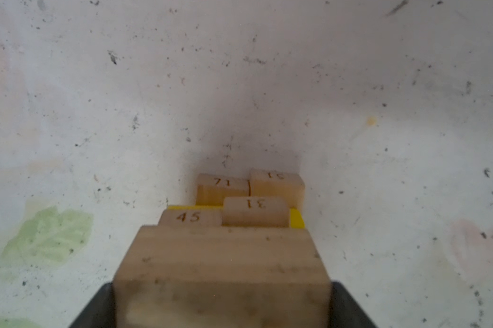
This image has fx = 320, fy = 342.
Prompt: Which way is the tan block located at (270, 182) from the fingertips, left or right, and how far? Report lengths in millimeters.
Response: Right 24 mm

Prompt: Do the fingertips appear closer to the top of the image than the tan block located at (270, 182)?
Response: No

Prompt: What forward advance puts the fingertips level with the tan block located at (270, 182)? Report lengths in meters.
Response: 0.060 m

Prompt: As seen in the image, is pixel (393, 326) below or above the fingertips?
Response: Below

